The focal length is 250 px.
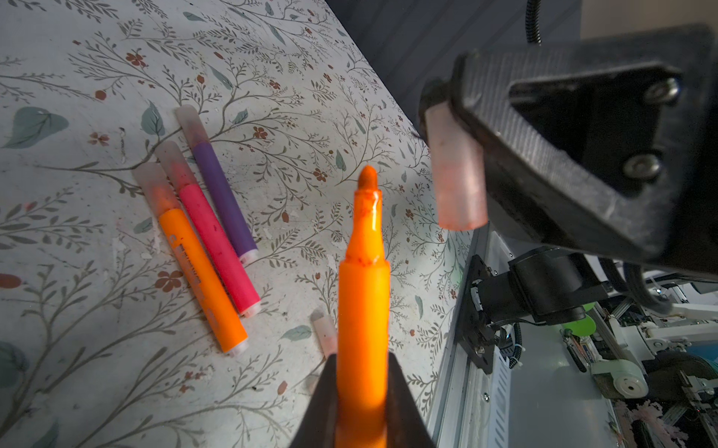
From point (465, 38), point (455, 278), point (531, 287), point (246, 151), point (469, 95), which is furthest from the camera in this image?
point (465, 38)

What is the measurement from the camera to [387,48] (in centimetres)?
60.5

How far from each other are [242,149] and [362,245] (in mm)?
217

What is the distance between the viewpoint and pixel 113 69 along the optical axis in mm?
193

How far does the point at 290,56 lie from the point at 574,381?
796 millimetres

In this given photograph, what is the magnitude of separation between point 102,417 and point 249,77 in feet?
0.983

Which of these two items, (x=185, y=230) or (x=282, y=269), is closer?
(x=185, y=230)

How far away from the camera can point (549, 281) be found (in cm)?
30.8

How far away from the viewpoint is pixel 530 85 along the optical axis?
73 millimetres

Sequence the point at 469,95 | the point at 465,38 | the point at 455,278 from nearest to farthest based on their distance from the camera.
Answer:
1. the point at 469,95
2. the point at 455,278
3. the point at 465,38

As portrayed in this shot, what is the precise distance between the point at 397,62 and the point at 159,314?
65.0 centimetres

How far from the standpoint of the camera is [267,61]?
32.6 centimetres

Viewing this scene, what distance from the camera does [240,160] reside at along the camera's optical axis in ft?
0.765

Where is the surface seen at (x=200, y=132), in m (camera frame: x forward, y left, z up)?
(0.203, 0.129, 0.069)

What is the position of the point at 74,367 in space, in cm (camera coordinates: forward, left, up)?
(12.0, 13.6, -6.4)

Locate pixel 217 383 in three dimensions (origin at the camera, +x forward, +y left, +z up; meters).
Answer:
(0.152, 0.086, -0.091)

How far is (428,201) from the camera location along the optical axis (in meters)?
0.456

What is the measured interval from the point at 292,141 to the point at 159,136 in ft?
0.416

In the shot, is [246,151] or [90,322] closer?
[90,322]

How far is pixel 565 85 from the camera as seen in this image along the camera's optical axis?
0.256ft

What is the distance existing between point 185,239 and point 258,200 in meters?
0.075

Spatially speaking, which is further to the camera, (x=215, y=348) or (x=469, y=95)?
(x=215, y=348)

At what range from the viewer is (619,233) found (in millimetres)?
74
